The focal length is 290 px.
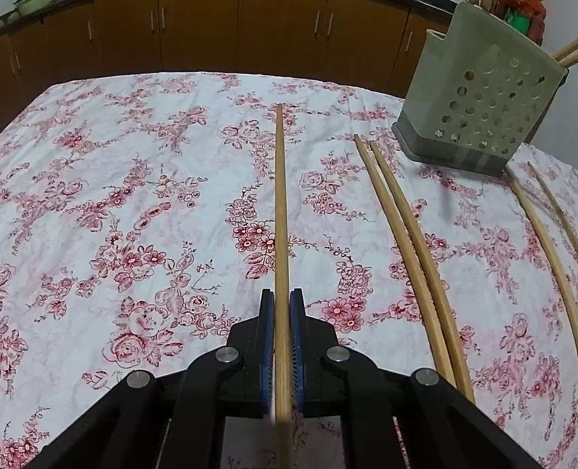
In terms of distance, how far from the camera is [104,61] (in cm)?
107.0

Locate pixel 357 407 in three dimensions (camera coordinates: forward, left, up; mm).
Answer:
(57, -16, -40)

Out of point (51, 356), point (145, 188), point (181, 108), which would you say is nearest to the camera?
point (51, 356)

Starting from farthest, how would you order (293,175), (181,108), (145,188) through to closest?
(181,108) > (293,175) > (145,188)

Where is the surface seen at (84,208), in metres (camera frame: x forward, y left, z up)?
(0.150, 0.131, 0.016)

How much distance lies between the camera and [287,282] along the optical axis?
13.7 centimetres

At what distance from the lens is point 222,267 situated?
14.2 cm

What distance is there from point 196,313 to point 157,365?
0.031 m

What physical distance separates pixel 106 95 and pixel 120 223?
0.669 feet

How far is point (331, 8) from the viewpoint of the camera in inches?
37.77

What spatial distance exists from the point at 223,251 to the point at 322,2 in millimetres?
1298

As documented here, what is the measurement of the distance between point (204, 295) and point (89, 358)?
0.218 feet

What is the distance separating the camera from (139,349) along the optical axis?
0.109 meters

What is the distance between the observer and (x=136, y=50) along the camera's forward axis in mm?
1061

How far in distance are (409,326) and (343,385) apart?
0.269 feet

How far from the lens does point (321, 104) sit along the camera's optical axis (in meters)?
0.264

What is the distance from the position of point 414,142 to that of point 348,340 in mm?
178

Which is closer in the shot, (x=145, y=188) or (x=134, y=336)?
(x=134, y=336)

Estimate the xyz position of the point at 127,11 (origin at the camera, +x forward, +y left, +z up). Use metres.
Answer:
(0.885, 0.758, 1.052)

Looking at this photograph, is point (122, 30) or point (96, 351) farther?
point (122, 30)

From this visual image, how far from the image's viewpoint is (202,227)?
15.5cm

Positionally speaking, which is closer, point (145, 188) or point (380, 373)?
point (380, 373)

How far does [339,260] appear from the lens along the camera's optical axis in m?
0.154
